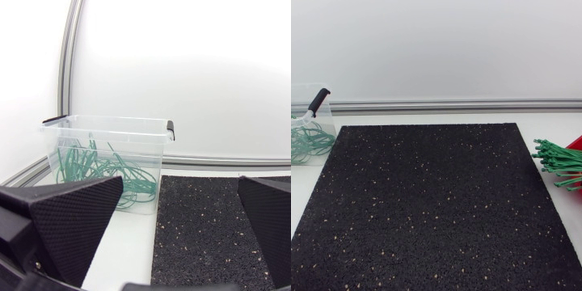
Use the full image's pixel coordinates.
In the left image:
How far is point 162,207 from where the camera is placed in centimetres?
37.3

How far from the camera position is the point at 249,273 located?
0.18 meters

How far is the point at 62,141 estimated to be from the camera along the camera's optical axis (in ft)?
1.11

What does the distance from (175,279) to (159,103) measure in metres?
0.52

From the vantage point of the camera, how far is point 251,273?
18.4 cm

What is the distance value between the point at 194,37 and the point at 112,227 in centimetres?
59.2

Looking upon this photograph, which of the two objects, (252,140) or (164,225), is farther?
(252,140)

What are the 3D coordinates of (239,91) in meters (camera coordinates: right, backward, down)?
(0.318, -0.547, -0.184)

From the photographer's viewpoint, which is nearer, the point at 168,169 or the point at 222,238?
the point at 222,238

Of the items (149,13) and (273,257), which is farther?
(149,13)

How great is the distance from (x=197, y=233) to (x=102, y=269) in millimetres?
173

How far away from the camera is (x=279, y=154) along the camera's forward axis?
58.7cm

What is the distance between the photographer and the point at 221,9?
470 mm

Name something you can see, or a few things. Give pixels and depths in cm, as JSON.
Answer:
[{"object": "mat", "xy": [203, 214], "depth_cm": 34.1}, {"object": "bin", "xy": [107, 121], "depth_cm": 48.3}]

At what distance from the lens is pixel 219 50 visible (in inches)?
20.38

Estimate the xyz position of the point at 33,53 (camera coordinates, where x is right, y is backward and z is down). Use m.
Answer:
(-0.345, -0.418, -0.252)

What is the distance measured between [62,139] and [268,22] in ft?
2.49

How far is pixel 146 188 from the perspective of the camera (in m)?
0.35
